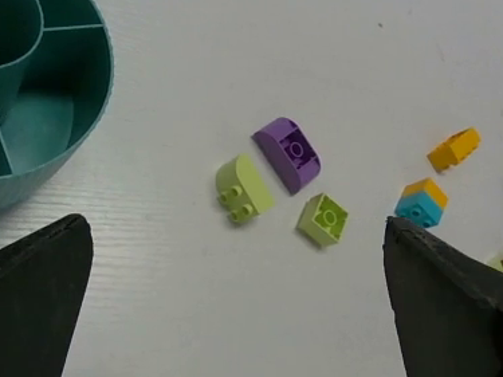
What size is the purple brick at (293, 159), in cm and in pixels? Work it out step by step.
Actual size ~ 5.9 cm
Opposite edges: (270, 124), (309, 182)
Apparent size = sqrt((309 - 270)**2 + (182 - 124)**2) = 70 px
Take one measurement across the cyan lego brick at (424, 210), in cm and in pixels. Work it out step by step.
Actual size ~ 4.2 cm
Opposite edges: (401, 199), (440, 218)
Apparent size = sqrt((440 - 401)**2 + (218 - 199)**2) = 43 px
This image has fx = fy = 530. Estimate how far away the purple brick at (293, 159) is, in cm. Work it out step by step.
Depth = focal length * actual size / apparent size = 530 * 5.9 / 70 = 44.7 cm
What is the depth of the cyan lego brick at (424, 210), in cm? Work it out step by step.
Depth = focal length * actual size / apparent size = 530 * 4.2 / 43 = 51.8 cm
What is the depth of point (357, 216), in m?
0.49
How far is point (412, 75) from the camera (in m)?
0.62
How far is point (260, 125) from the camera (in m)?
0.47
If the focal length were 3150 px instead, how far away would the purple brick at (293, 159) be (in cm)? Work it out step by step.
Depth = focal length * actual size / apparent size = 3150 * 5.9 / 70 = 265.5 cm
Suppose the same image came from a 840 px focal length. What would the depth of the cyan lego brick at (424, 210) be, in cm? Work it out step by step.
Depth = focal length * actual size / apparent size = 840 * 4.2 / 43 = 82.0 cm
